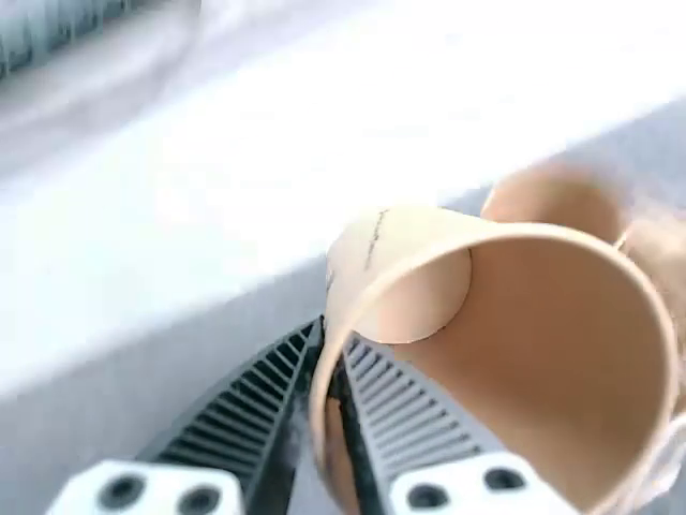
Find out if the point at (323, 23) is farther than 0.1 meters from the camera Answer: yes
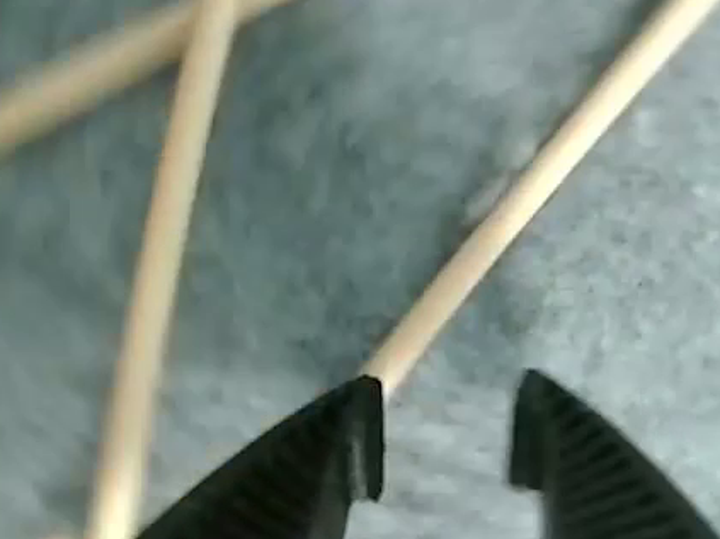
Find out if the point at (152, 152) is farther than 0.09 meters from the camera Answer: yes
